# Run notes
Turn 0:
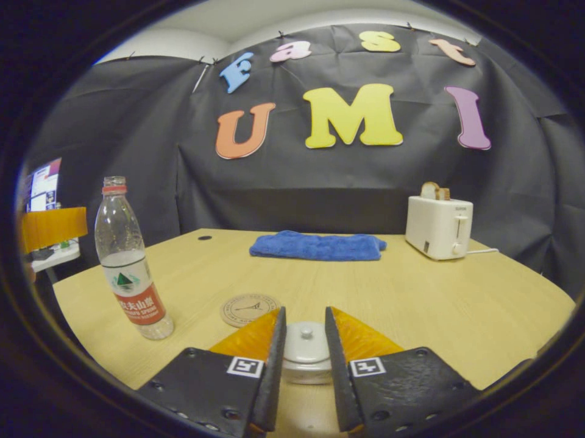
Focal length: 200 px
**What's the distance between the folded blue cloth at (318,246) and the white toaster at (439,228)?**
331 mm.

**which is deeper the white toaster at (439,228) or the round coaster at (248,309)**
The white toaster.

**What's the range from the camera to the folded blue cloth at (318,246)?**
555 mm.

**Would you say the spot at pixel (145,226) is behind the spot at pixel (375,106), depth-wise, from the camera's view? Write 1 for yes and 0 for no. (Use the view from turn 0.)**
1

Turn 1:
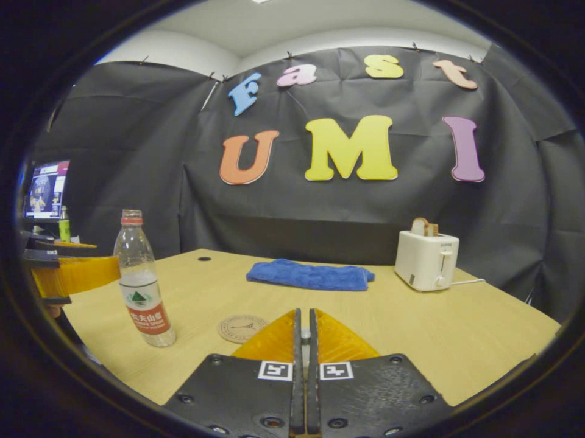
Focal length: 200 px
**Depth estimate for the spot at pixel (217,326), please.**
284 mm.

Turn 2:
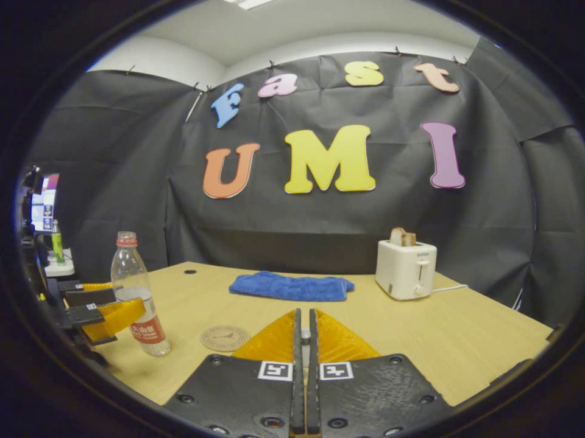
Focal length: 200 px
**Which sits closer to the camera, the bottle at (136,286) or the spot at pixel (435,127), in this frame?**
The bottle at (136,286).

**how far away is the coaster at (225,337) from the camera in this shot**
299 mm.

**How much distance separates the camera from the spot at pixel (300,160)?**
816 mm.

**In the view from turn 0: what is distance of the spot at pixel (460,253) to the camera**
373 mm.

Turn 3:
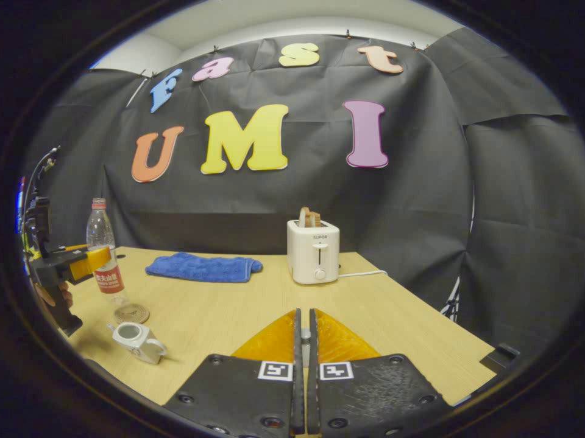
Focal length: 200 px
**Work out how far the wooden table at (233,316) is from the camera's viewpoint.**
349 mm.

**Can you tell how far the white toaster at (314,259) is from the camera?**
488 mm.

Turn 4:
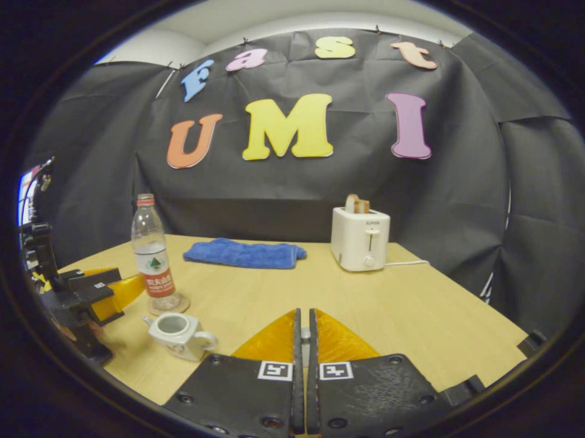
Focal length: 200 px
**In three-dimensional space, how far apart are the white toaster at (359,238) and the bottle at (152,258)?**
446 mm.

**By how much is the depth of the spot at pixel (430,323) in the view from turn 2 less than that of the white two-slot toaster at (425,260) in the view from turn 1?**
131 mm.

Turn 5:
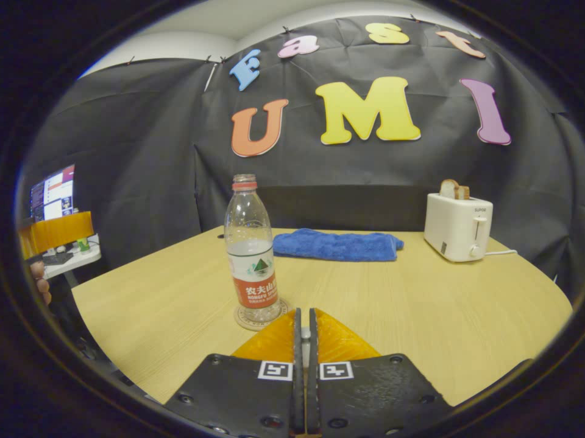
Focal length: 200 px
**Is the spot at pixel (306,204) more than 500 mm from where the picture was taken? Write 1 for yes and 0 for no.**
1

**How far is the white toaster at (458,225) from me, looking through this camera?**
349 mm.

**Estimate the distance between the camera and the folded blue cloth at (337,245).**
561 mm.

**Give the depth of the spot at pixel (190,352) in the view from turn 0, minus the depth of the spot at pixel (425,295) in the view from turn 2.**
-354 mm.

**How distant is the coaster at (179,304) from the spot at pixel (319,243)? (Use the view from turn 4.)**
590 mm.

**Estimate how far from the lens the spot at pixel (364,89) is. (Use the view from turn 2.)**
727 mm.

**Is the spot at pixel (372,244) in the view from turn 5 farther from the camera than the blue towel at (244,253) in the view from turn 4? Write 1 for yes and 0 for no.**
0

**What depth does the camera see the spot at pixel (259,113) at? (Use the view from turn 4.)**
742 mm.

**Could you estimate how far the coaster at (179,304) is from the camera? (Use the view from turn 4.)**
309 mm.

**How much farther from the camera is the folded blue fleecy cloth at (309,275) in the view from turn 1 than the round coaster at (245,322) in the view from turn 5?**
316 mm.

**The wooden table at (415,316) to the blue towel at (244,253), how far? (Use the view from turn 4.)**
509 mm.

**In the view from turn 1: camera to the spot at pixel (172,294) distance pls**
403 mm.

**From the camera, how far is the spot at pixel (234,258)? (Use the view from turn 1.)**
852 mm.

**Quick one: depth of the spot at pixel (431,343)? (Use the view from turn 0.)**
152 mm.

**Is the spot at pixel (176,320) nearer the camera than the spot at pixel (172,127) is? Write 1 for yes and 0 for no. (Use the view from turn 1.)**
1

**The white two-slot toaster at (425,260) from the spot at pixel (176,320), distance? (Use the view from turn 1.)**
584 mm.

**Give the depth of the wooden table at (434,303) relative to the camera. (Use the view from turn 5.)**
246 mm.

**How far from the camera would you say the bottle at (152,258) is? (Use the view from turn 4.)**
256 mm.

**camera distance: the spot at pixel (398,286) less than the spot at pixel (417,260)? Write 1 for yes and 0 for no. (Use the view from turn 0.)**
1

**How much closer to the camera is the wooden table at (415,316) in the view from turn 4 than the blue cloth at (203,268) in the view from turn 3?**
316 mm.

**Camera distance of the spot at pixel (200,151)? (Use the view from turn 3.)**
756 mm.

